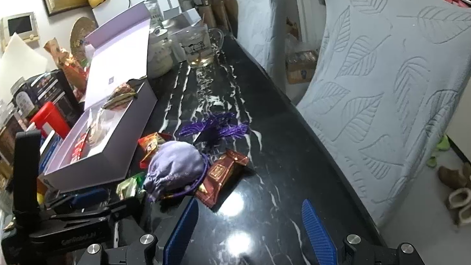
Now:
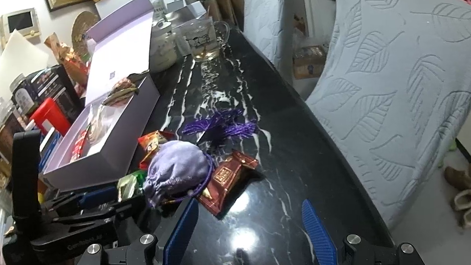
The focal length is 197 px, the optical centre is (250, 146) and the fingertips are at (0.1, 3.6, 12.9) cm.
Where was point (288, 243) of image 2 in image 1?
[278, 232]
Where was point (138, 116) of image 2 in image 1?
[137, 119]
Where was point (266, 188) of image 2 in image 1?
[257, 182]
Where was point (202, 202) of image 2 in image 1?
[198, 196]
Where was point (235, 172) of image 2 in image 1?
[228, 168]
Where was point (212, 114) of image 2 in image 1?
[207, 117]
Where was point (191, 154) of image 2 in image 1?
[188, 153]
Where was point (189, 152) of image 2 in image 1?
[186, 151]
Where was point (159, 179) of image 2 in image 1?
[159, 175]
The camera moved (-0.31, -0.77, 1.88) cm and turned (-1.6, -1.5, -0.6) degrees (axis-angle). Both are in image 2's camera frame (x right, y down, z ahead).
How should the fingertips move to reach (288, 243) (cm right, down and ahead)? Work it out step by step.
Match in image 1: (278, 232)
Lens distortion: too large to triangulate
Depth ~ 14.3 cm
Right of the camera ~ 3.1 cm
Down from the camera ~ 7.8 cm
From the fingertips = (right, down, depth) - fingertips = (3.1, 7.8, 14.3) - (0.1, 3.6, 12.9) = (3.0, 4.2, 1.4) cm
Between the fingers? no
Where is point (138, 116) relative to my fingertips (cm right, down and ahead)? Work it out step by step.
Match in image 1: (137, 119)
Lens distortion: too large to triangulate
Depth ~ 29.5 cm
Right of the camera ~ -19.1 cm
Down from the camera ~ -5.1 cm
From the fingertips = (right, down, depth) - fingertips = (-19.1, -5.1, 29.5) - (0.1, 3.6, 12.9) = (-19.2, -8.7, 16.6) cm
Between the fingers? no
